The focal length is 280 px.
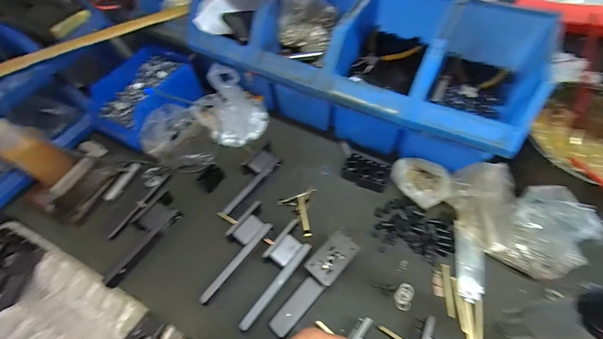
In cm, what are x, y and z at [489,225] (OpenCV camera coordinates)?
(31.2, 9.2, 47.0)

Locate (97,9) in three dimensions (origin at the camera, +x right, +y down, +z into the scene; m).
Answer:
(-0.477, -0.375, 0.663)

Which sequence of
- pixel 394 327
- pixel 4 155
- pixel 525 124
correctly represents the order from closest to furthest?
pixel 525 124 → pixel 394 327 → pixel 4 155

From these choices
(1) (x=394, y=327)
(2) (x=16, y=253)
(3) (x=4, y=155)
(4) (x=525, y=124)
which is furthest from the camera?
(2) (x=16, y=253)

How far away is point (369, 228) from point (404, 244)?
2.62 inches

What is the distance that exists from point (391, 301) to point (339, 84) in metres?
0.37

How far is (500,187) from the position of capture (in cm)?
47.9

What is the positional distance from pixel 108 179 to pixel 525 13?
0.85 metres

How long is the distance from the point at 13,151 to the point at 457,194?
2.626 ft

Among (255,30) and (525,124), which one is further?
(255,30)

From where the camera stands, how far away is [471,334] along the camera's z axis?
438mm

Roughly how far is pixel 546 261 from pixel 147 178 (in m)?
0.74

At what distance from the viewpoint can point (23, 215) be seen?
0.63 meters

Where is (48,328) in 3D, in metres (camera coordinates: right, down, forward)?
(-0.482, 0.303, 0.539)

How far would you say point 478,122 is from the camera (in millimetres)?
417

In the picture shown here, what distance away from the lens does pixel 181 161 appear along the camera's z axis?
0.62m

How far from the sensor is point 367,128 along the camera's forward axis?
0.61m

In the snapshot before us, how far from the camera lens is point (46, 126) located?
691mm

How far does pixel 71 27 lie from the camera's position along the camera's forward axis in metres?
0.59

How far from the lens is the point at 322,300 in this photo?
469mm

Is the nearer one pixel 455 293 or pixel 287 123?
pixel 455 293

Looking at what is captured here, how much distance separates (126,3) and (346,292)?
2.495 ft

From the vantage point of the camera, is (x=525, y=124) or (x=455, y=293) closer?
(x=525, y=124)
